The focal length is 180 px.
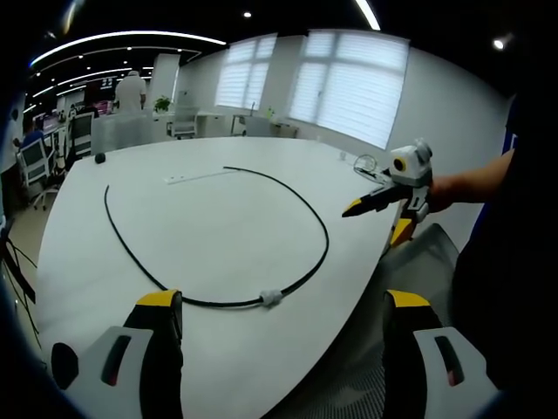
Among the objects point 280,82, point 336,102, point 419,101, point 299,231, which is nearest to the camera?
point 299,231

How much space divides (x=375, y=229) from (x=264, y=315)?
1.499 feet

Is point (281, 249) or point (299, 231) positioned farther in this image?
point (299, 231)

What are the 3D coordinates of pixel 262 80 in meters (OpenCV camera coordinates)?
(-0.375, -2.668, 3.065)

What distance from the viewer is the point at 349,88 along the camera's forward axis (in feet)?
6.991

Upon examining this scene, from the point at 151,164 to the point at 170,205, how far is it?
35.6cm

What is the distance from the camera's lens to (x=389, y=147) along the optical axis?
2041 mm

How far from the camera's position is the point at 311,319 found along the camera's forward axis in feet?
0.812

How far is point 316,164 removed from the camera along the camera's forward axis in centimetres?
105.7

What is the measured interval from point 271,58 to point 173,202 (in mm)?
3860

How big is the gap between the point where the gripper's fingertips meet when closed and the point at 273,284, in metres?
0.190

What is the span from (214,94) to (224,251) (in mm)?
5424

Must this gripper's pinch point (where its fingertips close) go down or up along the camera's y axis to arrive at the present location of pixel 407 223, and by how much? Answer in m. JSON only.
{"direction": "up", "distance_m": 0.042}

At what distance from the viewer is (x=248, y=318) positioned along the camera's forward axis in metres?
0.229

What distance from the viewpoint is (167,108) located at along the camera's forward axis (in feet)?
9.062

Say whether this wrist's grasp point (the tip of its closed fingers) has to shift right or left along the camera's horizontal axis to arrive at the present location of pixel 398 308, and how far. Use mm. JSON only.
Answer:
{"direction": "right", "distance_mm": 59}

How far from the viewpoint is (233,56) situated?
11.038ft

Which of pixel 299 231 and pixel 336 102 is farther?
pixel 336 102

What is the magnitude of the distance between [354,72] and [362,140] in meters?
1.089

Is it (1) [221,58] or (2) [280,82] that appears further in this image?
(1) [221,58]

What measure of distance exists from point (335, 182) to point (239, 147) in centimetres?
59.9

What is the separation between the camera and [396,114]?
5.985 feet

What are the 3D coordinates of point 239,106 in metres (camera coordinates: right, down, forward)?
(-0.964, -2.422, 3.666)

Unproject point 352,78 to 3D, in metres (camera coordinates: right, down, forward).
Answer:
(1.048, -1.940, 2.036)

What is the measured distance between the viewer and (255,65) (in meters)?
3.055

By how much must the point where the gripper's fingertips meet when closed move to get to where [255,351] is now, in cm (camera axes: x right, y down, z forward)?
(-3.7, 12.2, 7.1)

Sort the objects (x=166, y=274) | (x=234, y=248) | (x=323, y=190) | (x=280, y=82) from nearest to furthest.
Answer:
1. (x=166, y=274)
2. (x=234, y=248)
3. (x=323, y=190)
4. (x=280, y=82)
